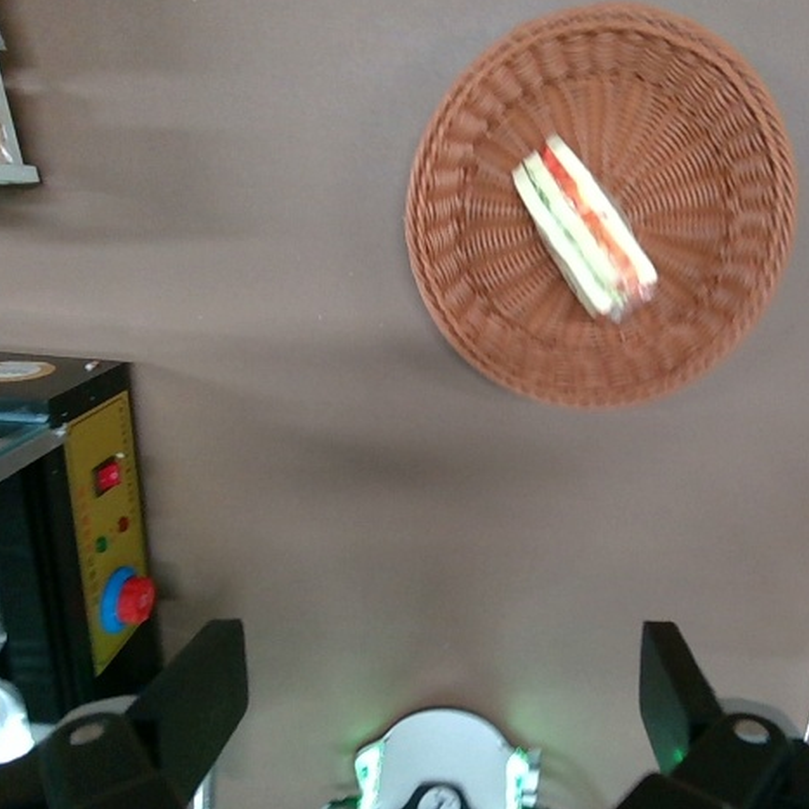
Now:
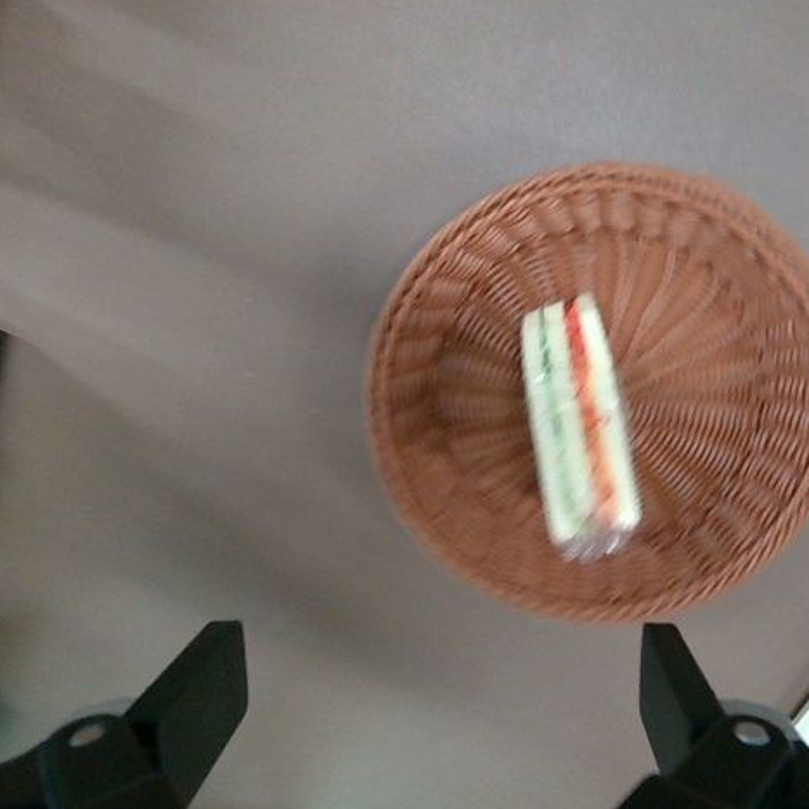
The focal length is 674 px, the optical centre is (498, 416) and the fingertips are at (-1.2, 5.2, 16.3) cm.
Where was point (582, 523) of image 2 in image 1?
[614, 291]
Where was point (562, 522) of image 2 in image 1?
[598, 297]
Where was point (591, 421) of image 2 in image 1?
[594, 220]
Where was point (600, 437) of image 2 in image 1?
[604, 227]
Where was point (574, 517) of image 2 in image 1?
[606, 289]
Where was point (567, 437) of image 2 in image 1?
[580, 239]
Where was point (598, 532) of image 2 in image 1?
[630, 295]
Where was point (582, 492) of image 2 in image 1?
[606, 270]
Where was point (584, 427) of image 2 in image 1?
[590, 227]
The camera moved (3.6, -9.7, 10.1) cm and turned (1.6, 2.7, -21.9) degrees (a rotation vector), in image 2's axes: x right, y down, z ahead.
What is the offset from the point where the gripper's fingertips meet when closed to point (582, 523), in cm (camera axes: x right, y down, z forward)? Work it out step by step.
In image 1: (614, 291)
Lens distortion: small
With the camera's turn undone = (614, 291) rotated by (-1.6, -2.7, 21.9) degrees = (616, 356)
Disparity in y = 356 - 523 = -167 px
Pixels from centre = 356 - 416 = -60 px
Depth = (focal length * move down - pixels from centre * move ahead) / disparity = (674 * (-9.7) - (-60) * 10.1) / (-167) = (-6537.8 - (-606)) / (-167) = -5931.8 / (-167) = 35.5 cm
Right of the camera = (x - centre x) * depth / focal length = (582 - 498) * 35.5 / 674 = 4.4 cm
Down from the camera = (y - centre y) * depth / focal length = (523 - 416) * 35.5 / 674 = 5.6 cm
Offset = (right, down, depth) - fingertips = (4.4, 5.6, 35.5) - (-1.2, 5.2, 16.3) = (5.6, 0.4, 19.2) cm
Between the fingers? no
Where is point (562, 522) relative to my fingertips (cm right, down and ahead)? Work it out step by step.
In image 1: (598, 297)
Lens distortion: small
With the camera's turn undone = (598, 297) rotated by (-1.6, -2.7, 21.9) degrees = (599, 356)
Disparity in y = 356 - 522 = -166 px
Pixels from centre = 356 - 416 = -60 px
Depth = (focal length * move down - pixels from centre * move ahead) / disparity = (674 * (-9.7) - (-60) * 10.1) / (-166) = (-6537.8 - (-606)) / (-166) = -5931.8 / (-166) = 35.7 cm
Right of the camera = (x - centre x) * depth / focal length = (562 - 498) * 35.7 / 674 = 3.4 cm
Down from the camera = (y - centre y) * depth / focal length = (522 - 416) * 35.7 / 674 = 5.6 cm
Offset = (right, down, depth) - fingertips = (3.4, 5.6, 35.7) - (-1.2, 5.2, 16.3) = (4.6, 0.4, 19.4) cm
Between the fingers? no
